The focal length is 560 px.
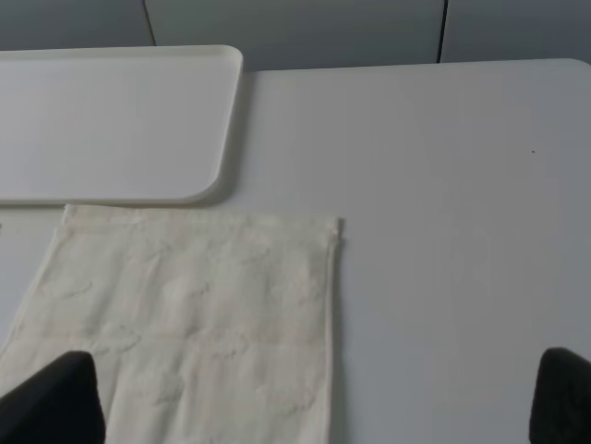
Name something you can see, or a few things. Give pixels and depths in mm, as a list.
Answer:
- tray (138, 125): 586 mm
- cream towel (184, 314): 431 mm

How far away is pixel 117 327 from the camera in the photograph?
1.398 ft

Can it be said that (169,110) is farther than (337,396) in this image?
Yes

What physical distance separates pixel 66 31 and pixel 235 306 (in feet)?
1.612

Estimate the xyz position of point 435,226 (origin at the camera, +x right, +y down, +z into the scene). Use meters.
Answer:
(0.116, 0.001, 0.477)

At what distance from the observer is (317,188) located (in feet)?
1.675

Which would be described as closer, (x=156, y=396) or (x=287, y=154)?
(x=156, y=396)

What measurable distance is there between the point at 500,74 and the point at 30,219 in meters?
0.487

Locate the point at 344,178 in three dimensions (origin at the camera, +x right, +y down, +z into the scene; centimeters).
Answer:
(4.3, -4.3, 51.8)

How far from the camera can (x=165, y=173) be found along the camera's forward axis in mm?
537

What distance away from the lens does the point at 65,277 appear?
0.458 meters

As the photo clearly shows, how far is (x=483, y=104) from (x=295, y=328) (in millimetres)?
315

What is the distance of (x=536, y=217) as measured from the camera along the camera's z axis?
0.479 metres

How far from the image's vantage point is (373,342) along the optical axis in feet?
1.345

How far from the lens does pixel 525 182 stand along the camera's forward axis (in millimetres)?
504

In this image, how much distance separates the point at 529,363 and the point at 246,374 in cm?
19.8

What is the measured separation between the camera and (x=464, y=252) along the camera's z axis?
45.8 cm

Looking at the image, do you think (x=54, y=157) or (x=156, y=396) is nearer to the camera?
(x=156, y=396)
